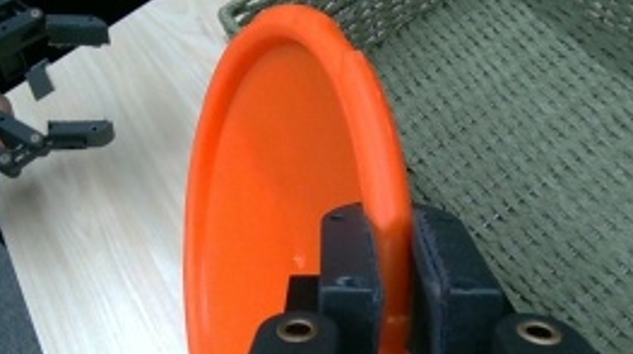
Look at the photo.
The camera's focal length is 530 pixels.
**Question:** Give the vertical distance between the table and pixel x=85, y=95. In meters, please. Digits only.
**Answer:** 0.000

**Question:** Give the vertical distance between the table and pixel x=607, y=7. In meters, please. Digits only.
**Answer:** 0.021

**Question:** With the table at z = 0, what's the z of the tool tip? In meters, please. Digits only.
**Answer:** 0.244

